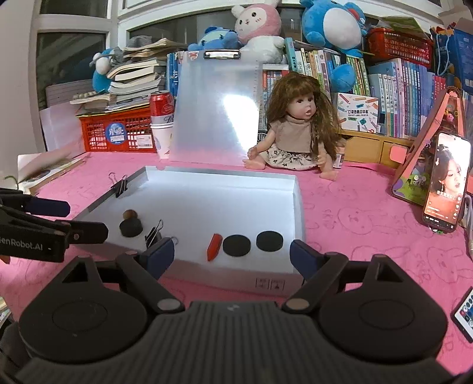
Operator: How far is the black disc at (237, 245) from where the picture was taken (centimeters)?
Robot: The camera is separated from the black disc at (237, 245) by 25.4 cm.
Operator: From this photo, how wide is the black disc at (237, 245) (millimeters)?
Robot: Side to side, the width of the black disc at (237, 245) is about 33 mm.
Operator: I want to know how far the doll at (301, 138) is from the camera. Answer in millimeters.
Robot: The doll at (301, 138) appears at a camera distance of 474 mm.
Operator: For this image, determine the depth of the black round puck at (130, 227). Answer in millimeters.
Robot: In this image, the depth of the black round puck at (130, 227) is roughly 274 mm.
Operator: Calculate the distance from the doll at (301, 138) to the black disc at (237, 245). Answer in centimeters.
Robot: A straight line from the doll at (301, 138) to the black disc at (237, 245) would be 32.1 cm long.
